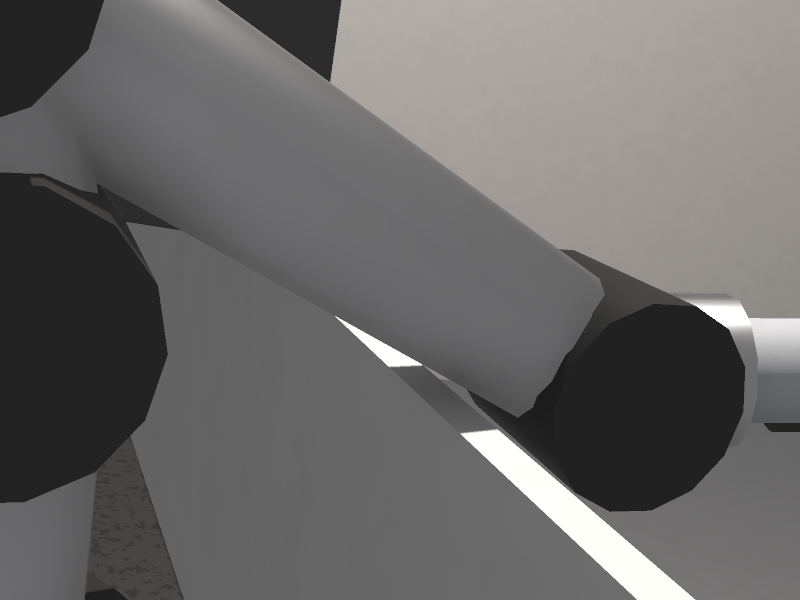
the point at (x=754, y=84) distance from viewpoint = 3.93 metres
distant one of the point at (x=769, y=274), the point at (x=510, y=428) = The point at (x=769, y=274)
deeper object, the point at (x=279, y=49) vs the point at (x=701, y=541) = The point at (x=701, y=541)
